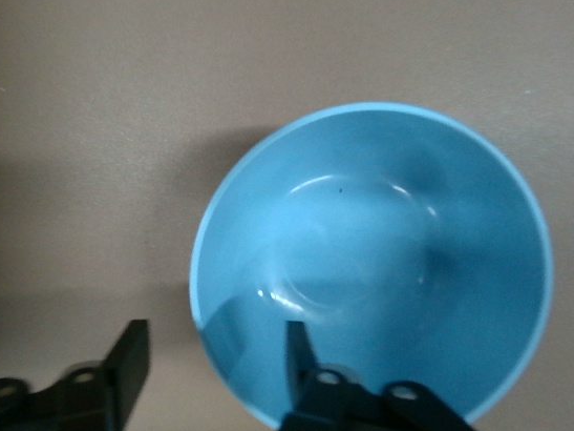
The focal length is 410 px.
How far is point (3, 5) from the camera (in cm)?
19.2
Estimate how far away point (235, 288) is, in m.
0.186
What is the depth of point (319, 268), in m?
0.201
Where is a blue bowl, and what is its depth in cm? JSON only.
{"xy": [375, 263], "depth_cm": 20.1}
